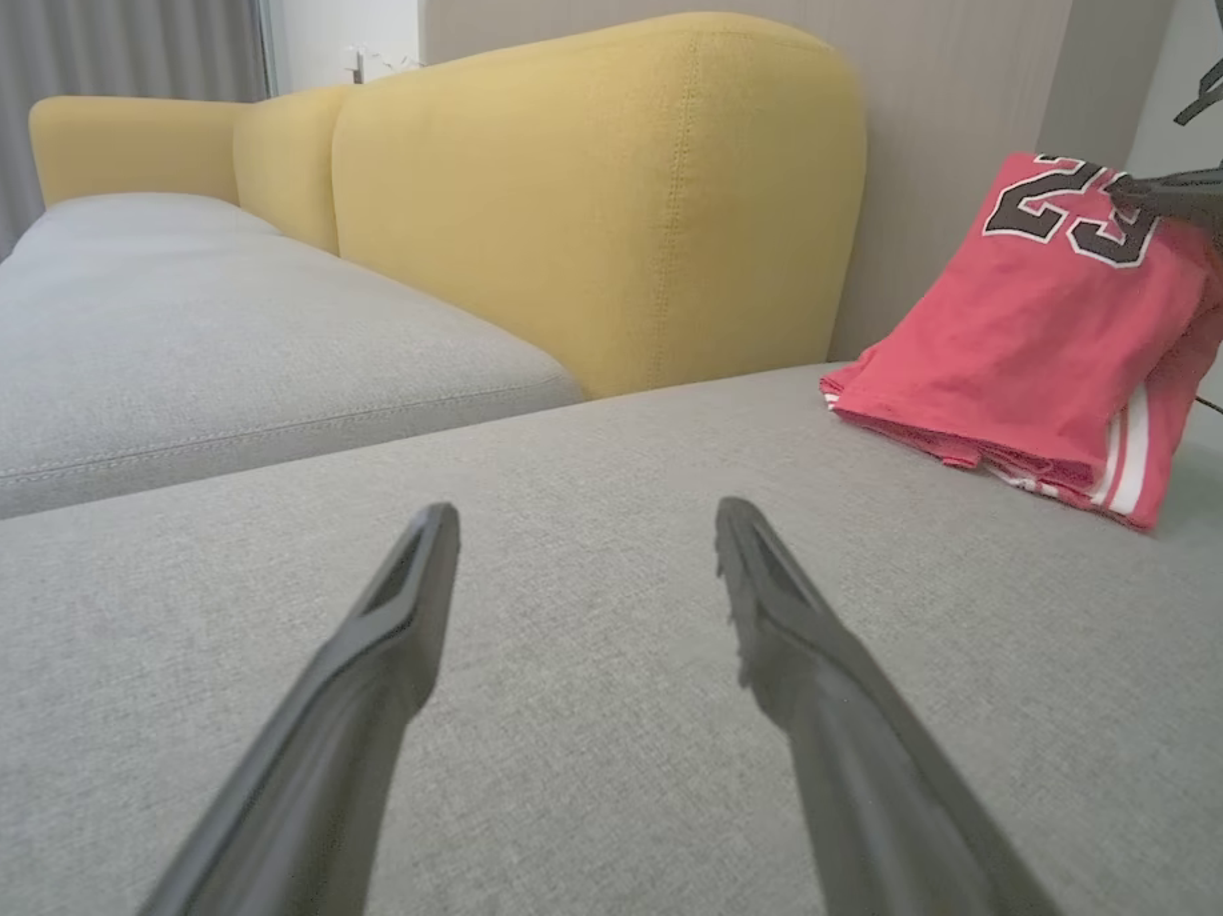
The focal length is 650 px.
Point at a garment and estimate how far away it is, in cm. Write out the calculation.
Pixel: (1036, 371)
Edges: (983, 465), (1107, 170)
Size in the image = sqrt((1107 - 983)^2 + (465 - 170)^2) = 320 px
Physical size: about 17.5 cm
Distance from the camera = focal length * physical size / size in the image = 650 * 17.5 / 320 = 35.5 cm
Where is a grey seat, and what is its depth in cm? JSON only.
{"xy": [183, 351], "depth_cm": 56.4}
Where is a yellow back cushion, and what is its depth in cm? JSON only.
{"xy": [598, 180], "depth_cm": 66.7}
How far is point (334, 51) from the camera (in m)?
2.237
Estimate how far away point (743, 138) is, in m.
0.612
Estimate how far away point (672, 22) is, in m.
0.633
